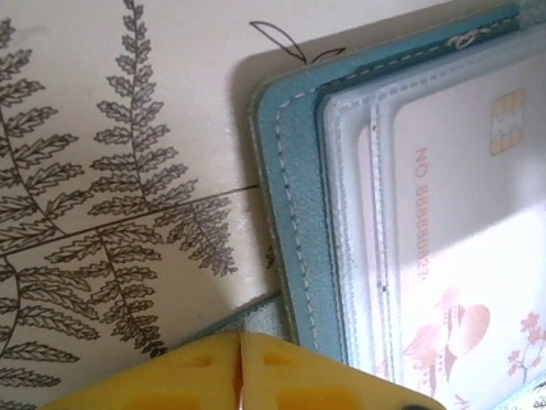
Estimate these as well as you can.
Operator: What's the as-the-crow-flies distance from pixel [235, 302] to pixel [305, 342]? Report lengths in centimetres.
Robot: That's roughly 1.6 centimetres.
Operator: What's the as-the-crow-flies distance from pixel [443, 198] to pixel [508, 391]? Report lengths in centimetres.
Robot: That's roughly 7.1 centimetres.
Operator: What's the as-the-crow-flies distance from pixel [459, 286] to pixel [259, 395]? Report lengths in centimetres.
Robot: That's roughly 5.8 centimetres.
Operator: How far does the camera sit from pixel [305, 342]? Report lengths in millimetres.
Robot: The camera is 95 millimetres from pixel [305, 342].
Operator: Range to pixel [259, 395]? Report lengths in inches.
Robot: Pixel [259, 395] sits about 2.7 inches away.
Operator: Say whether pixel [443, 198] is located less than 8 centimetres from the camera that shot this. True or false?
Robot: false
